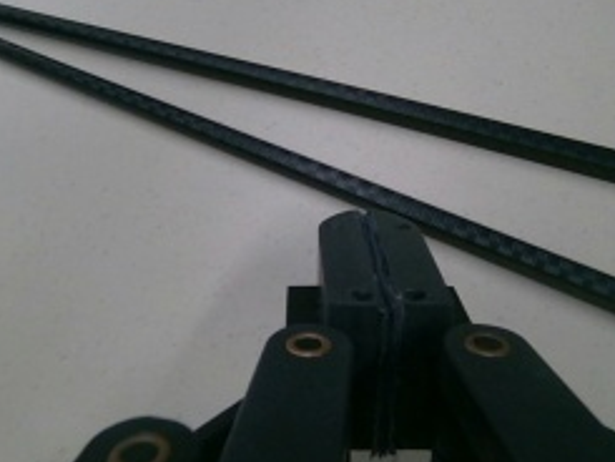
- the surface at (430, 149) range from camera: 129mm
- measured depth of the surface at (71, 428): 106mm
- est. distance the surface at (174, 247) to the surface at (212, 146): 27mm
- the surface at (593, 209) z-depth: 123mm
- depth to the surface at (174, 247): 121mm
